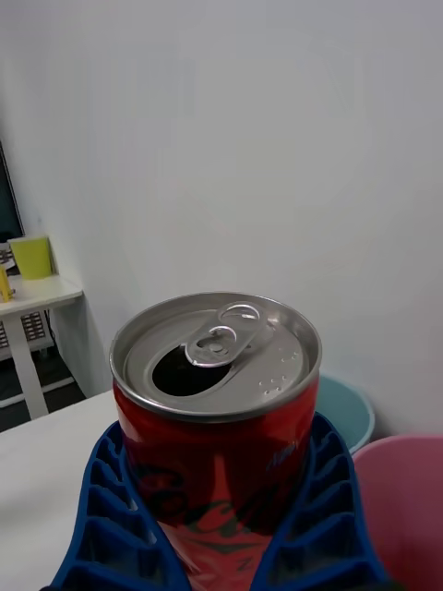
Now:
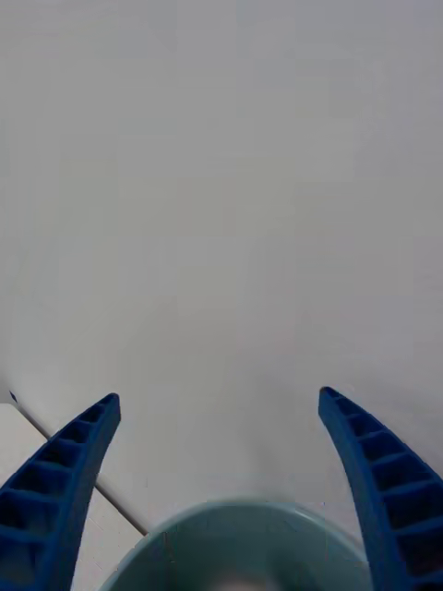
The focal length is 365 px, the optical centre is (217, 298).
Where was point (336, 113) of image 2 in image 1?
[324, 184]
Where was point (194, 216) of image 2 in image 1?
[275, 230]
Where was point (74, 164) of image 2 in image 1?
[220, 212]
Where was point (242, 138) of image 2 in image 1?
[293, 195]
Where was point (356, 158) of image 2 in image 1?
[332, 200]
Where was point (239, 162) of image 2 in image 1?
[292, 205]
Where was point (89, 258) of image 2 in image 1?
[224, 259]
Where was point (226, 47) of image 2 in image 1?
[286, 163]
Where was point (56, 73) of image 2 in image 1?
[216, 173]
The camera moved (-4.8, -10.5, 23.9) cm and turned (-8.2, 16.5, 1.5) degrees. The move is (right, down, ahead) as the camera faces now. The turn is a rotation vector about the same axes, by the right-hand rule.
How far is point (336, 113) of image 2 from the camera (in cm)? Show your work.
Match in image 1: (324, 184)
Lens distortion: small
With the camera's turn undone = (324, 184) rotated by (8.2, -16.5, -1.5) degrees = (215, 128)
Disparity in x = 215 - 336 = -121 px
Pixels from centre = 215 - 217 = -2 px
Depth = (focal length * move right - pixels from centre * move ahead) / disparity = (365 * (-4.8) - (-2) * 23.9) / (-121) = (-1752 - (-47.8)) / (-121) = -1704.2 / (-121) = 14.1 cm
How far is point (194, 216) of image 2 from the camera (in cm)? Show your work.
Match in image 1: (275, 230)
Lens distortion: small
With the camera's turn undone = (275, 230) rotated by (8.2, -16.5, -1.5) degrees = (167, 174)
Disparity in y = 174 - 216 = -42 px
Pixels from centre = 174 - 298 = -124 px
Depth = (focal length * move down - pixels from centre * move ahead) / disparity = (365 * (-10.5) - (-124) * 23.9) / (-42) = (-3832.5 - (-2963.6)) / (-42) = -868.9 / (-42) = 20.7 cm
